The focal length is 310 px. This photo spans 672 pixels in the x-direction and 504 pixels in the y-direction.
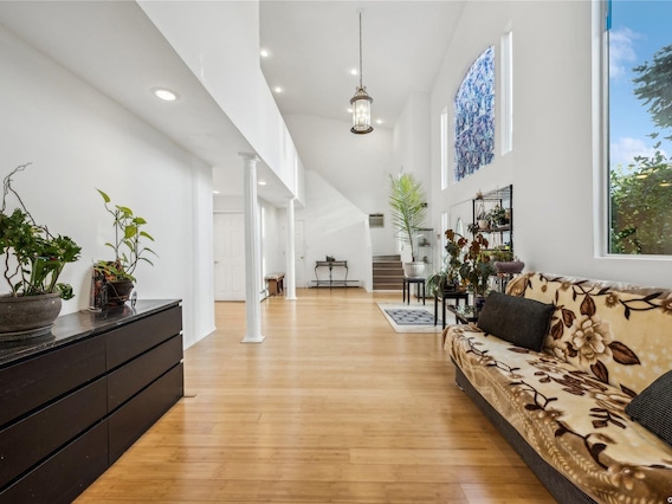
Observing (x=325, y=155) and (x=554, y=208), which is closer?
(x=554, y=208)

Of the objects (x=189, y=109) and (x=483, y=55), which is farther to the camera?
(x=483, y=55)

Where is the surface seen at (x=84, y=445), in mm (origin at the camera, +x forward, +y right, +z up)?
(1520, -1242, -955)

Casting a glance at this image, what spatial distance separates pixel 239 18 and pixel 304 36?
3.38 m

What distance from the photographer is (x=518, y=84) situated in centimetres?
322

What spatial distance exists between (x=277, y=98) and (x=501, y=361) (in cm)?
924

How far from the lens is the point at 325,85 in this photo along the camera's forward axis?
8.05 metres

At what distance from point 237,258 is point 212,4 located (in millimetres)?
5117

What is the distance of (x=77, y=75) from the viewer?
6.92 feet

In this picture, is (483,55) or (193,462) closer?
(193,462)

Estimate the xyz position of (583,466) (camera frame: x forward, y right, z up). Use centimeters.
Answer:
(117, 91, -79)

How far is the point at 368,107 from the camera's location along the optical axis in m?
5.02

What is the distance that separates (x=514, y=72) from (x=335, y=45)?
4.17m

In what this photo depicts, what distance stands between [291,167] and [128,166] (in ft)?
15.0

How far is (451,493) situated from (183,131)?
3560 millimetres

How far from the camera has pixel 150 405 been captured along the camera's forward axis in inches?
81.9

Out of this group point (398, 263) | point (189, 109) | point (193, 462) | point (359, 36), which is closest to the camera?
point (193, 462)

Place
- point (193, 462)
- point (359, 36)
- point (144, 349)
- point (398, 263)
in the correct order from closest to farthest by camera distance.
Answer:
point (193, 462) → point (144, 349) → point (359, 36) → point (398, 263)

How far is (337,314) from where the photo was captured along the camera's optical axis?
18.3 feet

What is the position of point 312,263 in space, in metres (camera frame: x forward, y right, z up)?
(9.92, -0.75, -0.36)

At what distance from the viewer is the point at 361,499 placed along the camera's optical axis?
147cm

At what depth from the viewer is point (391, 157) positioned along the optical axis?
409 inches

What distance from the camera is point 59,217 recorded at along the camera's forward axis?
78.1 inches
